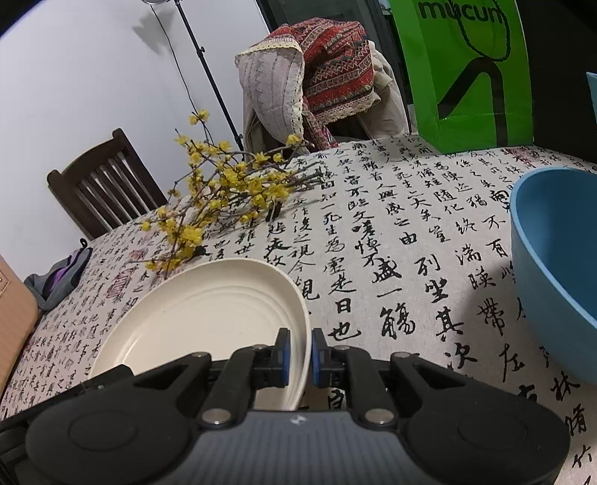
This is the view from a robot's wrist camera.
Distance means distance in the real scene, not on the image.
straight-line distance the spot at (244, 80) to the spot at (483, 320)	0.966 m
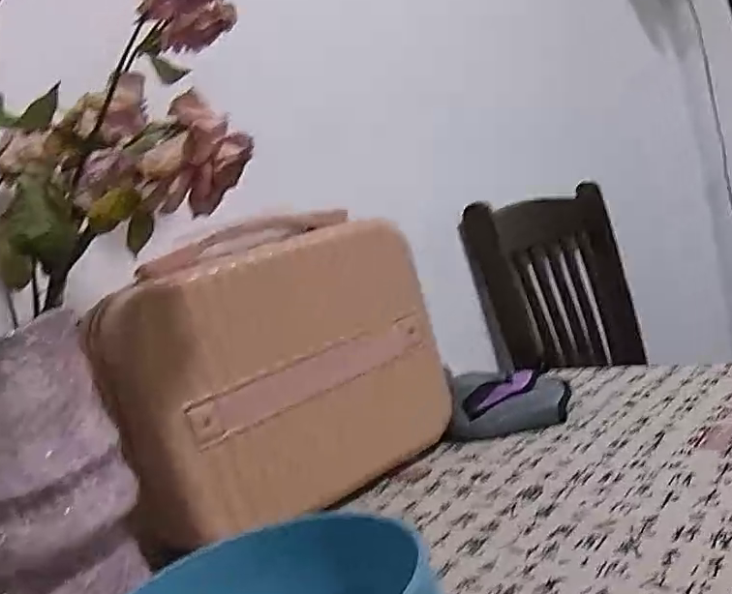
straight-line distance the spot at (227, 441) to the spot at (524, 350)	0.627 m
